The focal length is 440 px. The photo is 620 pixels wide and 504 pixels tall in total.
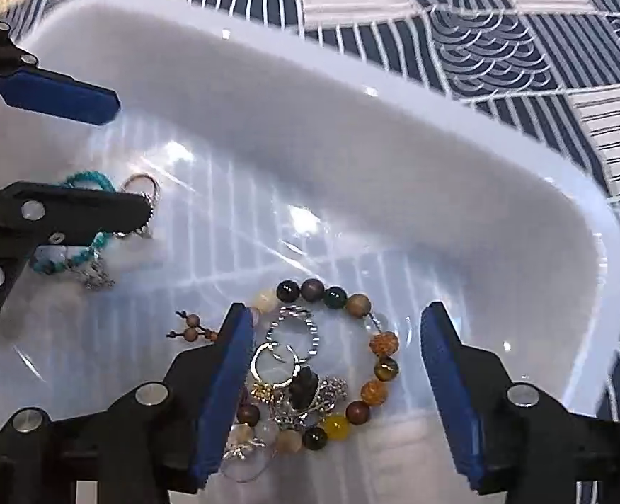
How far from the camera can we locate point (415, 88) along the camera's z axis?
0.13 m

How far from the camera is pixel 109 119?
0.17 metres

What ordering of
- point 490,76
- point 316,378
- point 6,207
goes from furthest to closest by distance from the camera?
1. point 490,76
2. point 316,378
3. point 6,207

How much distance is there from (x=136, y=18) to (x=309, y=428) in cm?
19.3

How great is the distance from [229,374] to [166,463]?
0.03m

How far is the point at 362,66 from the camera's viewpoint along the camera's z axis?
0.14 m

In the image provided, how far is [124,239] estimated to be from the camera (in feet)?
0.67

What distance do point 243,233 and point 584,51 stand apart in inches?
9.55

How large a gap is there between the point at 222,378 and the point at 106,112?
0.454 ft

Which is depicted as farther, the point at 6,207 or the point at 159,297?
the point at 159,297

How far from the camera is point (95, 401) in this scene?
0.18 metres

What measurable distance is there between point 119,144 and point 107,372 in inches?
4.85

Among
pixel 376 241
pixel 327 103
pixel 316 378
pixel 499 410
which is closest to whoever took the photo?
pixel 499 410

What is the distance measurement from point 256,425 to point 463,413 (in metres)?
0.11

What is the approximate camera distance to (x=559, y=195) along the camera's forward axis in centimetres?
11.8

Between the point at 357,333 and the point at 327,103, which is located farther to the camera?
the point at 357,333

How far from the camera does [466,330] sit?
0.571ft

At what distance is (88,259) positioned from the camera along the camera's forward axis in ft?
0.66

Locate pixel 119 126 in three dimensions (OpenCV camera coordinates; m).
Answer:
(-0.111, -0.070, 0.228)

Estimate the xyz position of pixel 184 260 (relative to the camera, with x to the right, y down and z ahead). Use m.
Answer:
(-0.058, 0.005, 0.198)

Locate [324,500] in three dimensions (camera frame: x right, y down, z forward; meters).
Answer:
(0.005, 0.103, 0.159)

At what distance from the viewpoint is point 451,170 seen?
0.14m
